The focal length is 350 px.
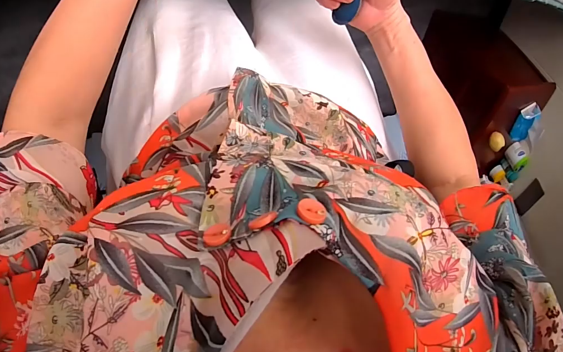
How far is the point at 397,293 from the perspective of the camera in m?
0.139

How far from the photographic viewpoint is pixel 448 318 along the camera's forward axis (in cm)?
15.4

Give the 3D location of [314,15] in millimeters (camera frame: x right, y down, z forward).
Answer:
(58, -237, 479)

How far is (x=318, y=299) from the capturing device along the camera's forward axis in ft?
0.614

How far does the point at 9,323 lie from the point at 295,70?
13.56 inches

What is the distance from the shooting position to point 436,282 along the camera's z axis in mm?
160

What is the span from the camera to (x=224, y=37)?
0.388m

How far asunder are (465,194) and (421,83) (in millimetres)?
134

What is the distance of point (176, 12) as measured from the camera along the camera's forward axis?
414 mm

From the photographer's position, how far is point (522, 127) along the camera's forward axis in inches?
42.69

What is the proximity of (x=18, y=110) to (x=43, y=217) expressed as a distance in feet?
0.309

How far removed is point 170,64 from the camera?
0.357m

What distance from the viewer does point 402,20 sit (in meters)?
0.336

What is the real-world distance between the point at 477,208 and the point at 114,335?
10.38 inches

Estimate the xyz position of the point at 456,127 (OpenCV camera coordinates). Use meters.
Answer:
(0.189, -0.042, 0.331)

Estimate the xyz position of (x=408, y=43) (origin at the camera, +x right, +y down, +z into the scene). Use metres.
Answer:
(0.144, -0.134, 0.338)
